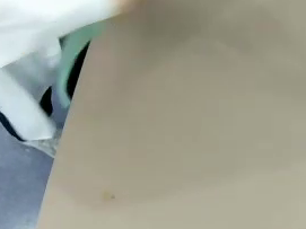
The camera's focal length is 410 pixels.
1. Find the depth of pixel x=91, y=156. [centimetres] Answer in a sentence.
Pixel x=91, y=156 lies at roughly 65.2 cm from the camera.
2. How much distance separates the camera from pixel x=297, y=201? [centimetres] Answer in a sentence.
Seen from the camera, pixel x=297, y=201 lies at a depth of 60.3 cm.
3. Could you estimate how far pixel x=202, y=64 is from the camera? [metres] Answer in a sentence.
The depth of pixel x=202, y=64 is 0.705 m.
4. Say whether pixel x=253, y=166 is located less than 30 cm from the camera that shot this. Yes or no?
No
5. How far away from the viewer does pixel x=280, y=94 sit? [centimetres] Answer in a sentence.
From the lens, pixel x=280, y=94 is about 67.5 cm away.
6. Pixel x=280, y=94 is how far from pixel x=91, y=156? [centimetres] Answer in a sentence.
The Euclidean distance from pixel x=91, y=156 to pixel x=280, y=94 measures 33.4 cm.
